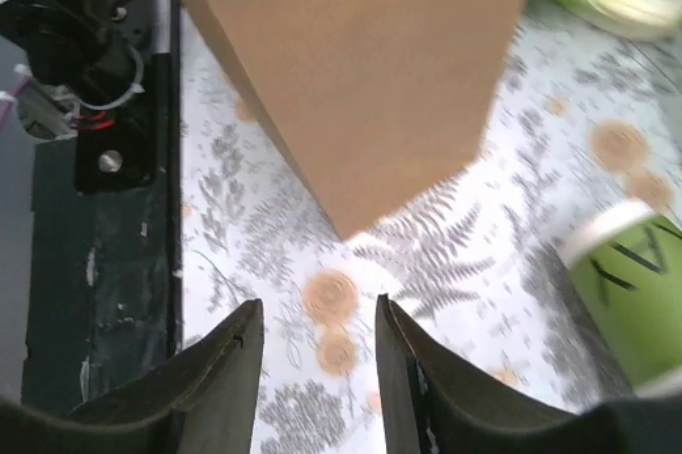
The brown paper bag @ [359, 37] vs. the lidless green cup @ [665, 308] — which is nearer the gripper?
brown paper bag
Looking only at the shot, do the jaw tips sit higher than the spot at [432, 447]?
yes
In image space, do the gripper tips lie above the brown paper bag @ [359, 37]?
no
